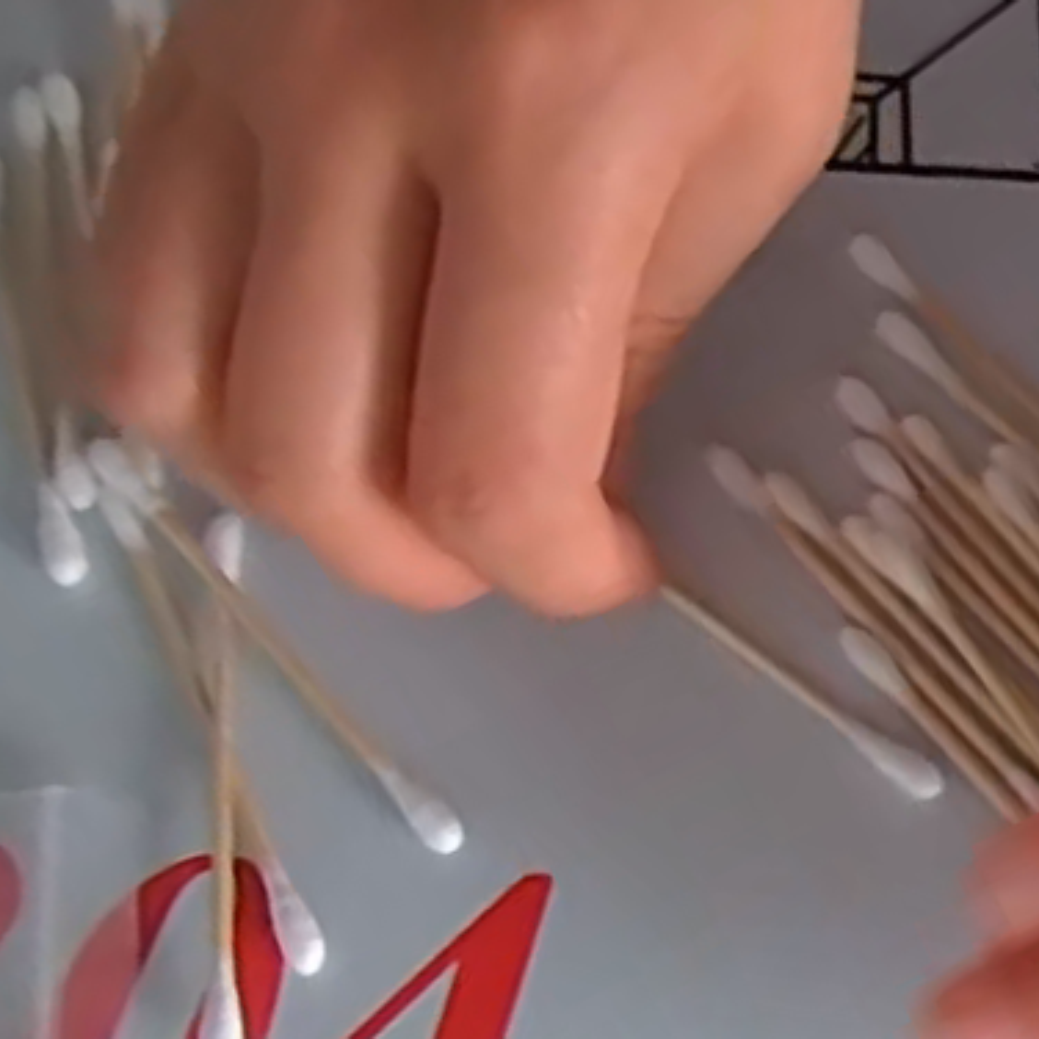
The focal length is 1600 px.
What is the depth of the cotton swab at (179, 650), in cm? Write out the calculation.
Endpoints: (108, 493), (316, 972)
Actual span: about 6.5 cm
Apparent span = sqrt((316 - 108)^2 + (972 - 493)^2) = 522 px
Distance from the camera = focal length * actual span / apparent span = 1600 * 6.5 / 522 = 19.9 cm
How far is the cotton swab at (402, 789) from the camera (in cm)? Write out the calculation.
Endpoints: (90, 444), (455, 850)
Actual span: about 6.9 cm
Apparent span = sqrt((455 - 90)^2 + (850 - 444)^2) = 546 px
Distance from the camera = focal length * actual span / apparent span = 1600 * 6.9 / 546 = 20.2 cm
